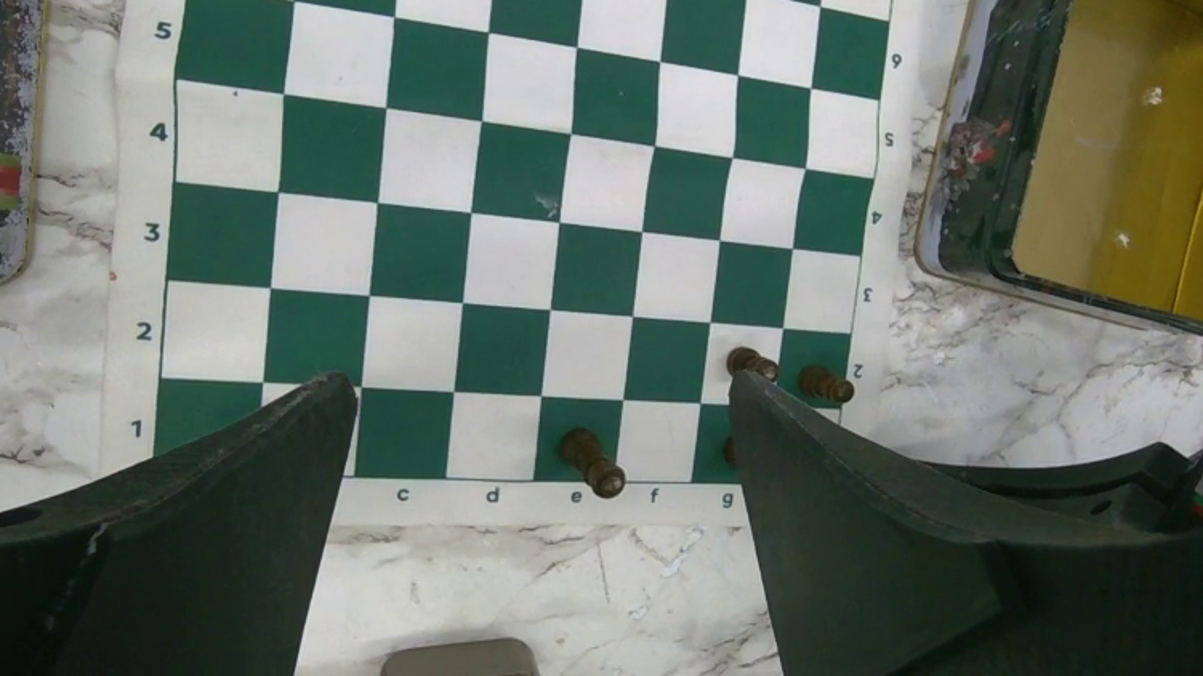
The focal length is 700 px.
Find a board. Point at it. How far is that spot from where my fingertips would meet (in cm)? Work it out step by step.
Where the fingertips would meet: pixel (539, 387), depth ≈ 14.9 cm
Board: pixel (518, 140), depth ≈ 28.4 cm
Ahead = object depth − fingertip depth = 28.4 − 14.9 = 13.5 cm
Right of the fingertips ≈ -1.6 cm
Down from the fingertips ≈ -8.4 cm
Straight-line distance = √(ahead² + right² + down²) = √(13.5² + (-1.6)² + (-8.4)²) = 16.0 cm
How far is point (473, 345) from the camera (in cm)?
28.7
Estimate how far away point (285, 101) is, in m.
0.26
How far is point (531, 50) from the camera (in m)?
0.28
